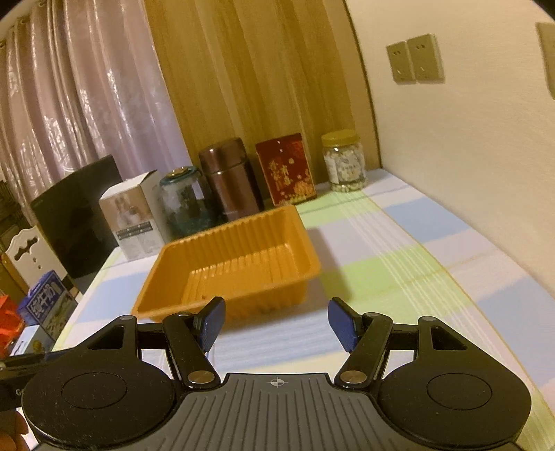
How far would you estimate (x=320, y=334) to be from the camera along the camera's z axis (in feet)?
0.981

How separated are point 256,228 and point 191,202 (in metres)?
0.203

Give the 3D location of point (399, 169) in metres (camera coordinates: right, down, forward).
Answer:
(0.316, -0.181, 0.599)

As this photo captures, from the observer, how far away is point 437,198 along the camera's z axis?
0.470 meters

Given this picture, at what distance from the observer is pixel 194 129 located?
597mm

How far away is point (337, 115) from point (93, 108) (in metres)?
1.506

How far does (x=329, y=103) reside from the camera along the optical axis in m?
0.599

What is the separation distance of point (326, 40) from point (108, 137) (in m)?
1.425

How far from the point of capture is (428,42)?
29.0 centimetres

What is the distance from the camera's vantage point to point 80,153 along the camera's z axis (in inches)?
49.10

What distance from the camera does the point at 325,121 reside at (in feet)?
2.042

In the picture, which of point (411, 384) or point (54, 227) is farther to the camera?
point (54, 227)

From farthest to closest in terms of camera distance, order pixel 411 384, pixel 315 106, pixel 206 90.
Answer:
1. pixel 315 106
2. pixel 206 90
3. pixel 411 384

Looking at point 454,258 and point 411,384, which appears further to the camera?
point 454,258

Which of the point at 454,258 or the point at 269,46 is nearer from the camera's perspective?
the point at 454,258

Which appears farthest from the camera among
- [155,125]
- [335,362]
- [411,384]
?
[155,125]

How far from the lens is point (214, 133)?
608 mm

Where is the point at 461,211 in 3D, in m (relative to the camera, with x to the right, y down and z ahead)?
(0.347, -0.054, 0.396)

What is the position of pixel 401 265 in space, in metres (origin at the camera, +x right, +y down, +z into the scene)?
(0.185, 0.038, 0.354)

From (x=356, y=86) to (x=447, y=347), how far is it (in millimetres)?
695

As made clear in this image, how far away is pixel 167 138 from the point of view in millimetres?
1353

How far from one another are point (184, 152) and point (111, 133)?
1.756ft

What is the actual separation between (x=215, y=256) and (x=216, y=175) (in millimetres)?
195
